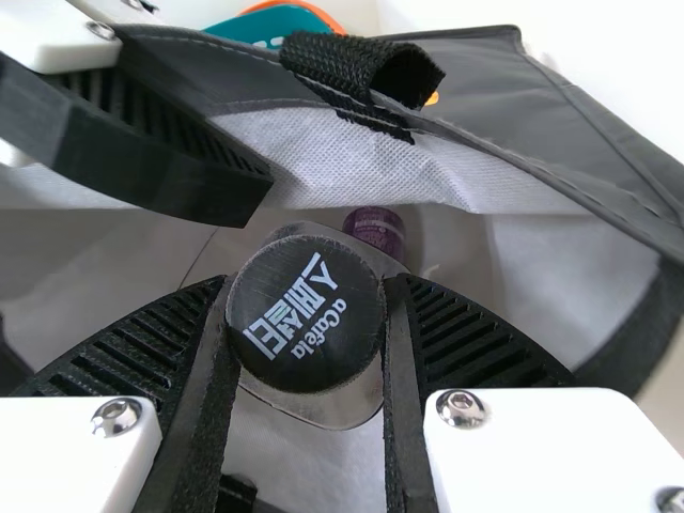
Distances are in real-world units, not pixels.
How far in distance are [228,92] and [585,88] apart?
357mm

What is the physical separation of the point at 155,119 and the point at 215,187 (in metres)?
0.03

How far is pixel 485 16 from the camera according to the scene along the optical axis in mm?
462

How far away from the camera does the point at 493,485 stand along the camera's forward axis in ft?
0.17

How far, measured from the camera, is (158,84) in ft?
0.43

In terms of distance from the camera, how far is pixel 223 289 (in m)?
0.11

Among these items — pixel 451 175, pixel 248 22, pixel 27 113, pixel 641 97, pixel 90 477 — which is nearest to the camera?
pixel 90 477

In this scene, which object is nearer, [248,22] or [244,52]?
[244,52]

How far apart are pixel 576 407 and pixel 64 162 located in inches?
5.06

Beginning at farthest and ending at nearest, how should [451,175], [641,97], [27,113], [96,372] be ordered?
1. [641,97]
2. [451,175]
3. [27,113]
4. [96,372]

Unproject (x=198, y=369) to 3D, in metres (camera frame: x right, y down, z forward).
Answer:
(-0.028, 0.022, 0.082)

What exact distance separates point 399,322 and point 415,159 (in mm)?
62

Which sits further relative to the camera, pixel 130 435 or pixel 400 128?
pixel 400 128

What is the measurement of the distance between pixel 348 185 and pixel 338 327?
6.4cm

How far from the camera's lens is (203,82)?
13.4 centimetres

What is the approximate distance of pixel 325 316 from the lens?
0.10m

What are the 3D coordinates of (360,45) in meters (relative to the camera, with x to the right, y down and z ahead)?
(0.004, -0.051, 0.101)

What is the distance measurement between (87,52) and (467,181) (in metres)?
0.12

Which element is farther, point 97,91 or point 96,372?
point 97,91

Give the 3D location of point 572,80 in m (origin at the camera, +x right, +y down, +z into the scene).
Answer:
(0.210, -0.161, 0.381)

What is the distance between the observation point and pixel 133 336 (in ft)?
0.29

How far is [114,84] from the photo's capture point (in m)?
0.12

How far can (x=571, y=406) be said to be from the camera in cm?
6.5
